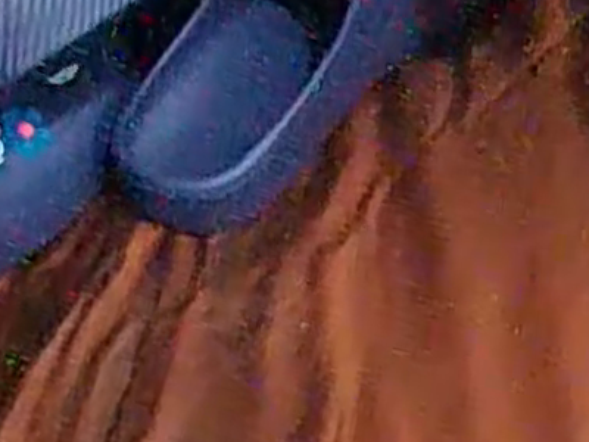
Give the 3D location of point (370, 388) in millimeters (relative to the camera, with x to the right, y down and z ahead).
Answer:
(33, 73, 439)

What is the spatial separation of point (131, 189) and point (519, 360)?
207 mm

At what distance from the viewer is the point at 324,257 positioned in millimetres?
481

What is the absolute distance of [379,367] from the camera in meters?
0.444

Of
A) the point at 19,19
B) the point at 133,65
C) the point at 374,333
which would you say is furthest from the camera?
the point at 133,65

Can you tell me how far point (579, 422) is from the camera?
0.420 meters

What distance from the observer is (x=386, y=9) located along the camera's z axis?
20.86 inches

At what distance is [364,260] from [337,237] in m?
0.019

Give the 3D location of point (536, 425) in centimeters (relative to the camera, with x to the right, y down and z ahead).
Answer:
(10.3, 8.6, 42.2)

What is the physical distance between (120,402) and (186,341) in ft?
0.133

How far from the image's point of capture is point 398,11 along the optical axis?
0.532m

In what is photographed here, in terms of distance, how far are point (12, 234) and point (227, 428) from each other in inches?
5.53

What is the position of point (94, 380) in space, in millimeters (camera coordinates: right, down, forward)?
(-90, 72, 457)

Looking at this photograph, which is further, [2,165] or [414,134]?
[414,134]

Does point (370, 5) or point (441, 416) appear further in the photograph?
point (370, 5)

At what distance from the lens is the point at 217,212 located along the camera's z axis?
1.616 ft

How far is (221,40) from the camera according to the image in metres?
0.513

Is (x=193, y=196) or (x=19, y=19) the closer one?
(x=19, y=19)

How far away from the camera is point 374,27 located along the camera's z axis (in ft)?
1.740

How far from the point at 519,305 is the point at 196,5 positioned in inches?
8.63

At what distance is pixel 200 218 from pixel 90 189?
0.057 metres

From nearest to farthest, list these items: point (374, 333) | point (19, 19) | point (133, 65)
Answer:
point (19, 19) → point (374, 333) → point (133, 65)

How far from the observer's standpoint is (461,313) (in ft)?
1.502
